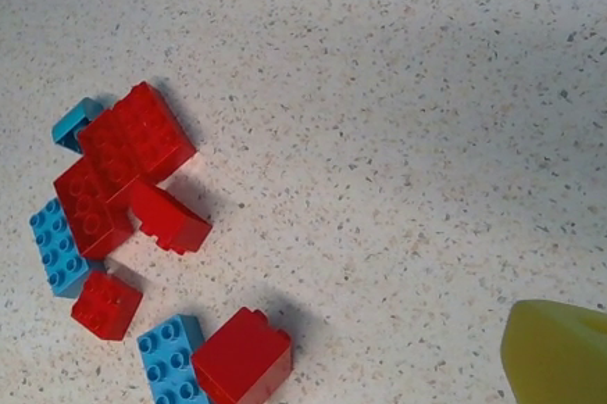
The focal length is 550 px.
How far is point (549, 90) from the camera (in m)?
0.271
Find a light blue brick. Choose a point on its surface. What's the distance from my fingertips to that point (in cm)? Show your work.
Where the fingertips would meet: pixel (232, 328), depth ≈ 9.3 cm
Light blue brick: pixel (85, 113), depth ≈ 38.2 cm
Ahead = object depth − fingertip depth = 38.2 − 9.3 = 28.9 cm
Right of the fingertips ≈ -9.9 cm
Down from the fingertips ≈ -4.4 cm
Distance = √(ahead² + right² + down²) = √(28.9² + (-9.9)² + (-4.4)²) = 30.9 cm
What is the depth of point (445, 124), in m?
0.290
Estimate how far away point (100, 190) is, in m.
0.357
